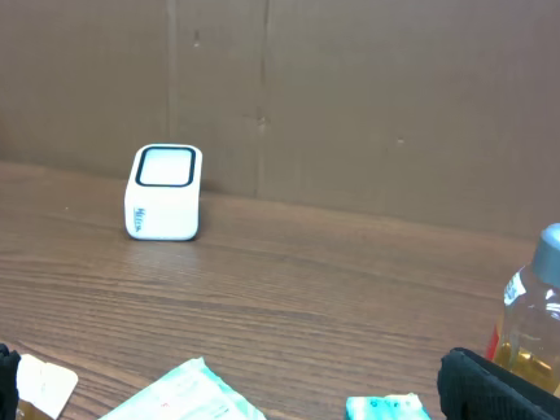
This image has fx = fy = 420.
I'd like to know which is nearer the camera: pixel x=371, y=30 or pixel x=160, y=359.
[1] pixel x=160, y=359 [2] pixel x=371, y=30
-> 1
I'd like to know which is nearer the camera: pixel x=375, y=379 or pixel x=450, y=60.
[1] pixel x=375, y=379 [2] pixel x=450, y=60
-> 1
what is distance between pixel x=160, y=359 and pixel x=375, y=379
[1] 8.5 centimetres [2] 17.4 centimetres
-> 2
